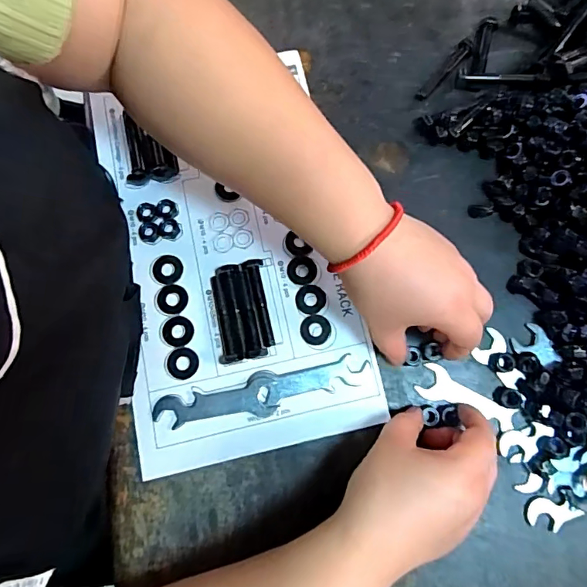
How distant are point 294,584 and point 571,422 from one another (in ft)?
0.74

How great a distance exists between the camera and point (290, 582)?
0.905 ft

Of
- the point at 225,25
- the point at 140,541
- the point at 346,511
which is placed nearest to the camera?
the point at 225,25

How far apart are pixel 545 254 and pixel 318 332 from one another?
0.20 m

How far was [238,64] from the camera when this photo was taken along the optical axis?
26.3cm

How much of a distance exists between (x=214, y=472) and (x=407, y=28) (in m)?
0.43

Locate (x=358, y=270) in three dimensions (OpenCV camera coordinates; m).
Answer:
(0.042, -0.015, 0.298)

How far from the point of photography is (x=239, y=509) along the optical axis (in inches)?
14.16

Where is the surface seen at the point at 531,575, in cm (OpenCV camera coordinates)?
(17.6, 20.8, 35.4)

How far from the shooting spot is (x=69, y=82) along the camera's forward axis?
296mm

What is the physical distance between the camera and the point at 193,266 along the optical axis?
0.39 metres

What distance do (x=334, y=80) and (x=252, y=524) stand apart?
0.38 meters

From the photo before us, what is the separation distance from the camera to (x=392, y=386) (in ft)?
1.23

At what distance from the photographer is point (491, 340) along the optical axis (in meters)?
0.38

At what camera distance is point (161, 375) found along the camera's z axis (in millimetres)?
370

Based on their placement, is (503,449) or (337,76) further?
(337,76)

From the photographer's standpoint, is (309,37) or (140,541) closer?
(140,541)

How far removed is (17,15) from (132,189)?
0.19 meters

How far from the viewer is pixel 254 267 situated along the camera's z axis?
37.5 cm

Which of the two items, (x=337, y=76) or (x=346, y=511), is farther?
(x=337, y=76)

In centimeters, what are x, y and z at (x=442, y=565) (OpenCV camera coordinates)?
(11.1, 20.1, 35.5)

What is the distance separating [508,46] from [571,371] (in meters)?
0.31

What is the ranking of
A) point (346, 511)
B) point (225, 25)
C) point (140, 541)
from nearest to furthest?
point (225, 25) < point (346, 511) < point (140, 541)
